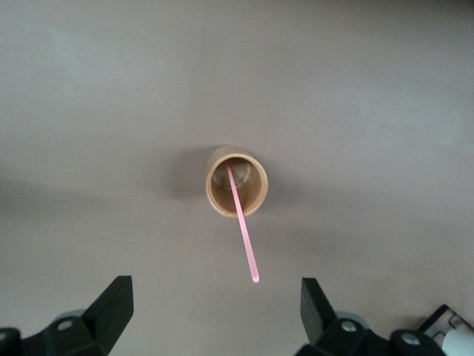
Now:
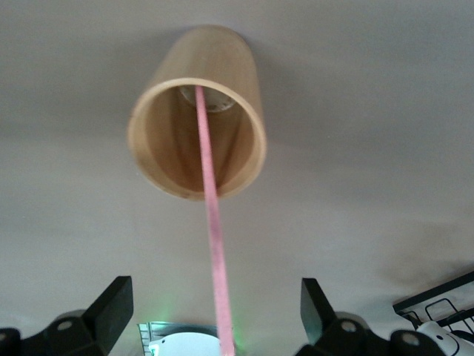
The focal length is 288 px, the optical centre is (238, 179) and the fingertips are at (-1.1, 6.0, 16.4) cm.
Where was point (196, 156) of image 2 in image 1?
[229, 199]
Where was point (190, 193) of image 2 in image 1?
[229, 213]
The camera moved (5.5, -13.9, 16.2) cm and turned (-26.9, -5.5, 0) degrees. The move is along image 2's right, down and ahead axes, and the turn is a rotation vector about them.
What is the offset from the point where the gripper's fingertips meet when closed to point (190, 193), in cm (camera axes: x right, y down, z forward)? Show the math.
In image 1: (229, 213)
Lens distortion: small
Corrected for the turn = (229, 213) rotated by (26.9, 5.5, 0) degrees = (257, 73)
Shift in y = 73 - 193 = -120 px
Pixels from centre = 73 - 179 = -106 px
Depth = (focal length * move down - pixels from centre * move ahead) / shift = (288 * (-13.9) - (-106) * 16.2) / (-120) = (-4003.2 - (-1717.2)) / (-120) = -2286 / (-120) = 19.1 cm
Right of the camera = (x - centre x) * depth / focal length = (190 - 238) * 19.1 / 288 = -3.2 cm
Down from the camera = (y - centre y) * depth / focal length = (193 - 179) * 19.1 / 288 = 0.9 cm
From the fingertips = (right, down, depth) - fingertips = (-3.2, 0.9, 19.1) - (-1.1, 6.0, 16.4) = (-2.1, -5.1, 2.7) cm
Is that point where the fingertips would close? no
